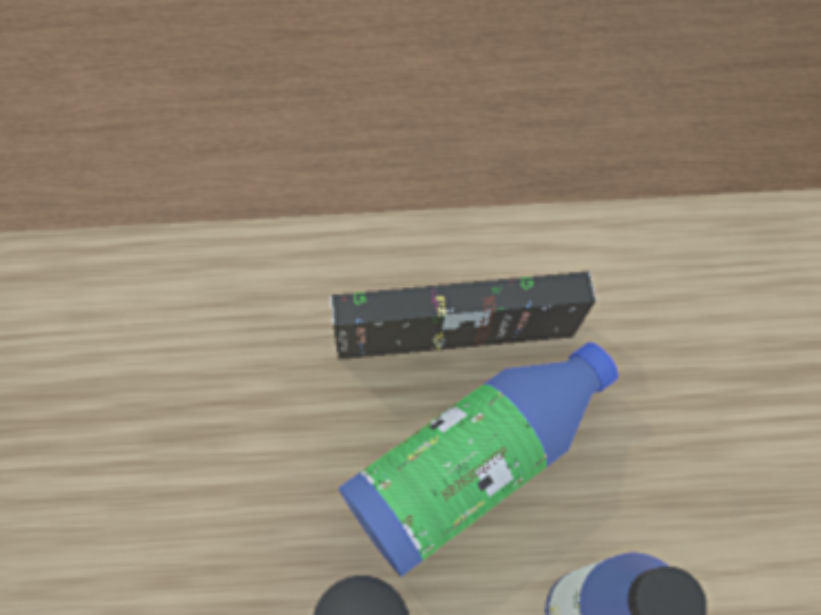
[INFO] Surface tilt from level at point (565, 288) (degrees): 0
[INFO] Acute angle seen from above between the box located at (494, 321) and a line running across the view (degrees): 7
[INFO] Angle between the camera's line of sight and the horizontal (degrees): 65
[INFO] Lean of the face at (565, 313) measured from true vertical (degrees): 1
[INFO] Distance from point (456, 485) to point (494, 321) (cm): 11.3
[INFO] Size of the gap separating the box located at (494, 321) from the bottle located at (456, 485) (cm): 1.7
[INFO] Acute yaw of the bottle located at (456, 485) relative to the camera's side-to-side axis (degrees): 37
